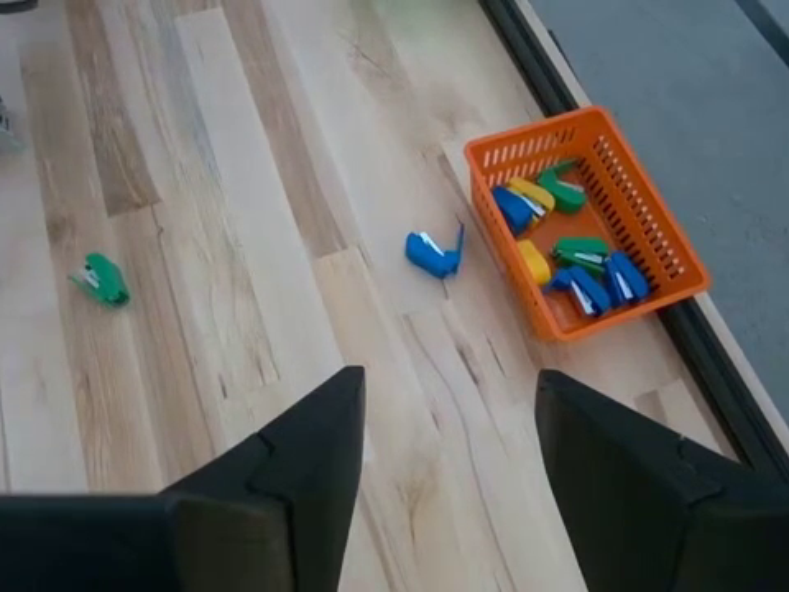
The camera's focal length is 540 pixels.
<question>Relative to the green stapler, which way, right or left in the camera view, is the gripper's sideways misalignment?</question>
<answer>right</answer>
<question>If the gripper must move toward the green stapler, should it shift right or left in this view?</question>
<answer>left</answer>
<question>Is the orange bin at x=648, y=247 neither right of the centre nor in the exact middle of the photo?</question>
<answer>no</answer>
